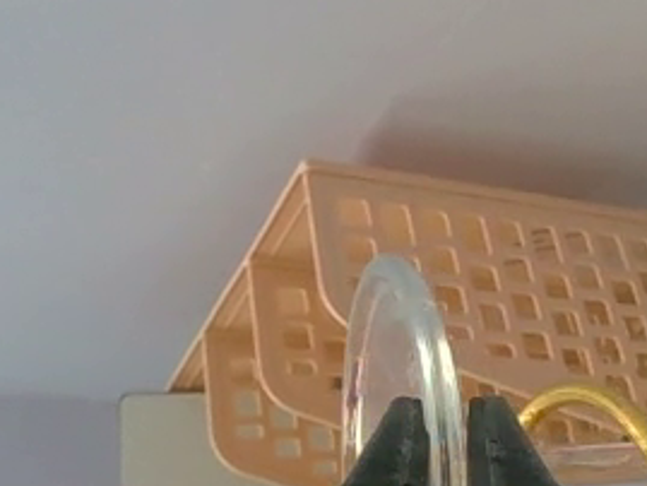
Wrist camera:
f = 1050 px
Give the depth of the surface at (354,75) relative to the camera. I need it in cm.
47.3 cm

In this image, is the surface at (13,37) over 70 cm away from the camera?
no

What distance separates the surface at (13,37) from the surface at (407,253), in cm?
18.4 cm

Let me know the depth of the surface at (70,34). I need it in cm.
43.3 cm

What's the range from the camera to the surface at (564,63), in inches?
18.6 in

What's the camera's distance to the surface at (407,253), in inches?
18.5 in

